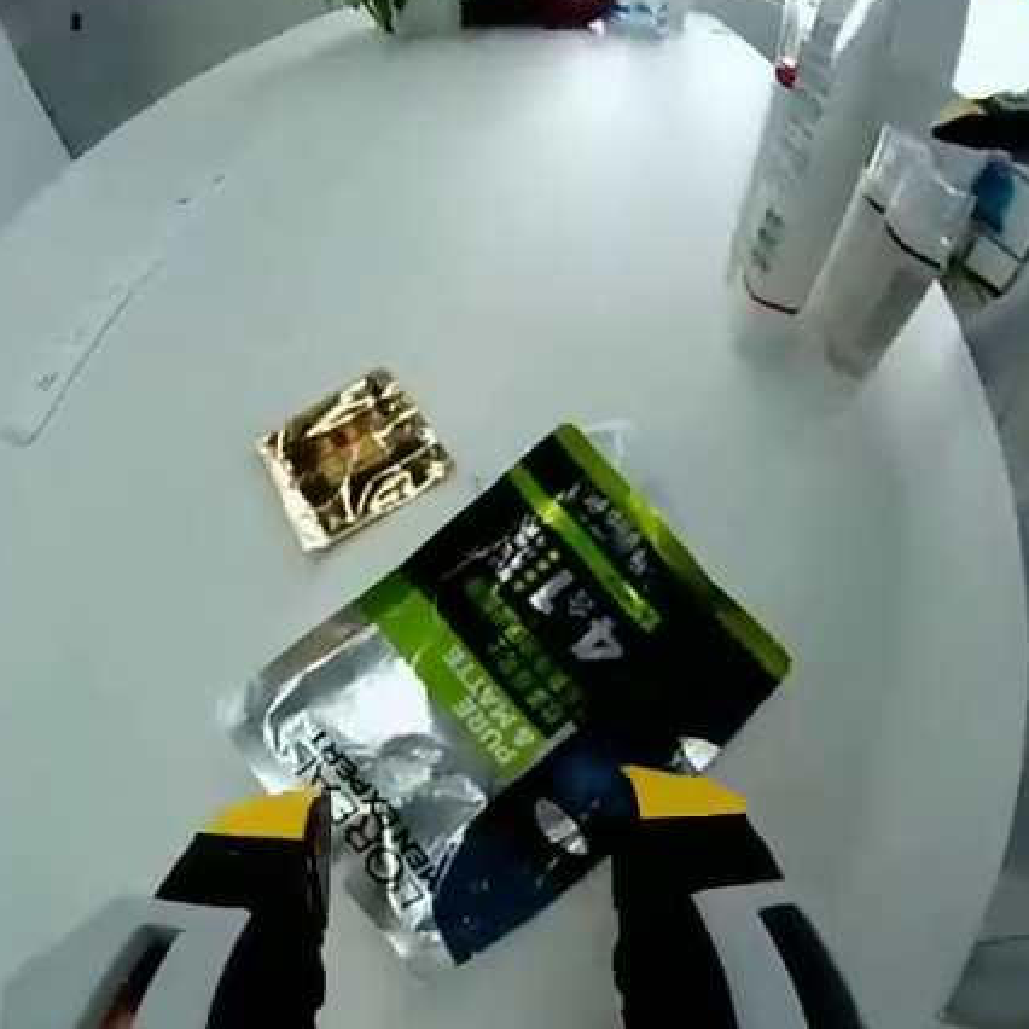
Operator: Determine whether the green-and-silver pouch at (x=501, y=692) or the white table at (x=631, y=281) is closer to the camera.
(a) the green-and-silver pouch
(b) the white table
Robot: (a)
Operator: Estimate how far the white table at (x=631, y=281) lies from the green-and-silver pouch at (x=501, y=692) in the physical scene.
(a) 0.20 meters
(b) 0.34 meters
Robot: (a)
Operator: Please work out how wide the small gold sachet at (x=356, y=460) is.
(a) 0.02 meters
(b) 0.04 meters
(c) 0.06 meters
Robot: (c)
